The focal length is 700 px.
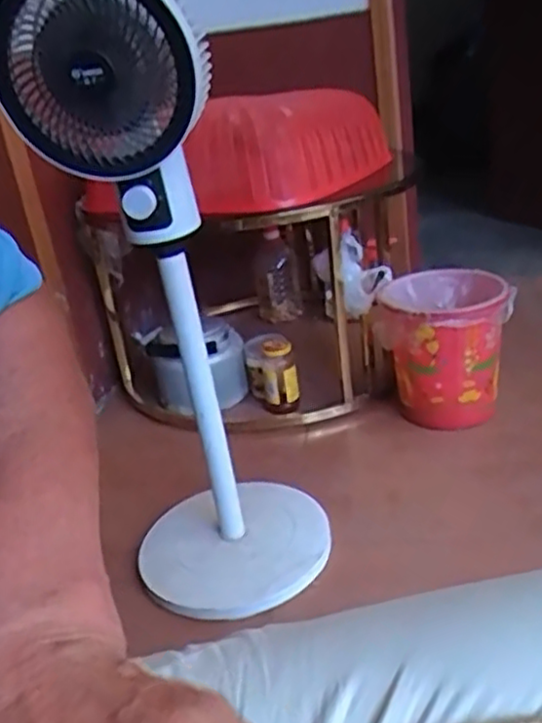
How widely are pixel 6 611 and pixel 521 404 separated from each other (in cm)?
131.4

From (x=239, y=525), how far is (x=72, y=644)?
0.868 m

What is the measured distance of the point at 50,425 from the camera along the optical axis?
33.5 centimetres

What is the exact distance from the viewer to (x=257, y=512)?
116.6 centimetres

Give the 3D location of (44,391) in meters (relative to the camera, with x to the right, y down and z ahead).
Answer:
(-0.111, 0.015, 0.350)

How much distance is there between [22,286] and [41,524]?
146 mm

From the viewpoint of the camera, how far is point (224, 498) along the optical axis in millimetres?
1091

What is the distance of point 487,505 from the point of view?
1.172 meters

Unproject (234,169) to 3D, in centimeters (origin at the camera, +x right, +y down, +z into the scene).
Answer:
(-6.4, -33.7, 122.5)

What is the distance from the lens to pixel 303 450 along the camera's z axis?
1.410 metres

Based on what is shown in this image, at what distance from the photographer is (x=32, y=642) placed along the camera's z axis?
24.0 centimetres

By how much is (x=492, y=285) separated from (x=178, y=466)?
2.366ft

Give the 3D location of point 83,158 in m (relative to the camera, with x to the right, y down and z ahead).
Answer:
(-0.208, -0.225, 0.783)

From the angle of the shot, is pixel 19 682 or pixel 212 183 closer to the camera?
pixel 19 682

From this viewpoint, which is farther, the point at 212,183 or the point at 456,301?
the point at 456,301

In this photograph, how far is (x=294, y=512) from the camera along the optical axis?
115.0 cm

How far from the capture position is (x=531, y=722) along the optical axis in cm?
27.7

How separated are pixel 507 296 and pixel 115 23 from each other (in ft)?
2.677

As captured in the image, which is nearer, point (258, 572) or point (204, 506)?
point (258, 572)

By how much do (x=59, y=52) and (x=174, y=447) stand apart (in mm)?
918

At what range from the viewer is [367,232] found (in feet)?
4.600

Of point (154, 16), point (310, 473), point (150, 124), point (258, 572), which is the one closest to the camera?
point (154, 16)

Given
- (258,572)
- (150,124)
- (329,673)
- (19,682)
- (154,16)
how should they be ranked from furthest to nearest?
(258,572)
(150,124)
(154,16)
(329,673)
(19,682)
